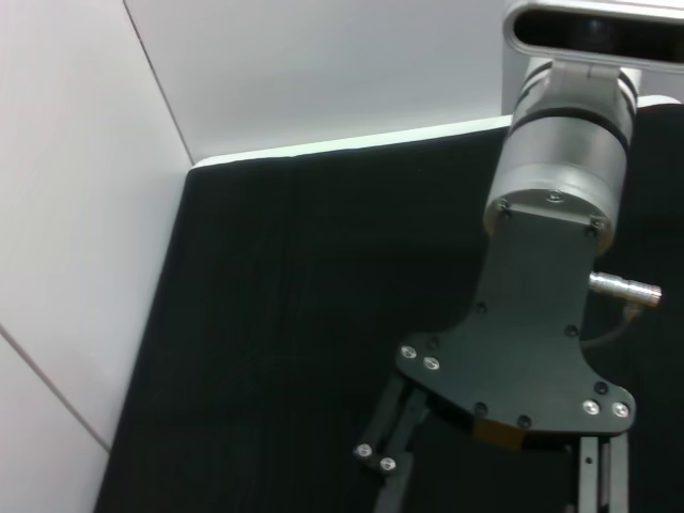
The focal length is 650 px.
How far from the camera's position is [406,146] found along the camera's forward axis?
794 mm

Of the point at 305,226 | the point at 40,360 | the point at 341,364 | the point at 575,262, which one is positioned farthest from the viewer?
the point at 305,226

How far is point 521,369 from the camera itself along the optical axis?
0.247 metres

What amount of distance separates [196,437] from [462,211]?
1.170 feet

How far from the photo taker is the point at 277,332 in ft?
2.078

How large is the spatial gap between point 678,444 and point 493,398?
1.083 ft

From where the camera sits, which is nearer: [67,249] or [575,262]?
[575,262]

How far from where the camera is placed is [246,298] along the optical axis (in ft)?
2.201

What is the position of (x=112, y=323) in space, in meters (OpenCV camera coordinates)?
(-0.206, 0.059, 0.608)

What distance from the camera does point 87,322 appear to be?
565 mm

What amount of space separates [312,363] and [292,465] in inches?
3.87

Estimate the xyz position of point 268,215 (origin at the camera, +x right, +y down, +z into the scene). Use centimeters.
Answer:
(-7.7, -5.2, 75.3)

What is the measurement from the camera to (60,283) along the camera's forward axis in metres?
0.532

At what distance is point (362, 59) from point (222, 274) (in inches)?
11.69

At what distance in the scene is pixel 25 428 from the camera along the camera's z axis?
0.468m

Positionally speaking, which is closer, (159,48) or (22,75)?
(22,75)

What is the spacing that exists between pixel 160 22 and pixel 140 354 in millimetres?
360

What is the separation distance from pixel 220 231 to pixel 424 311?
266mm

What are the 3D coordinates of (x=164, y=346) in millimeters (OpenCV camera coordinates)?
(-169, 86, 646)

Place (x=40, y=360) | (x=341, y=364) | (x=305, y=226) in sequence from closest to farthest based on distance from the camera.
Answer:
(x=40, y=360)
(x=341, y=364)
(x=305, y=226)

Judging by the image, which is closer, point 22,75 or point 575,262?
point 575,262

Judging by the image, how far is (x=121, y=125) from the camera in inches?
26.33

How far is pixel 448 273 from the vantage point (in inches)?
25.48
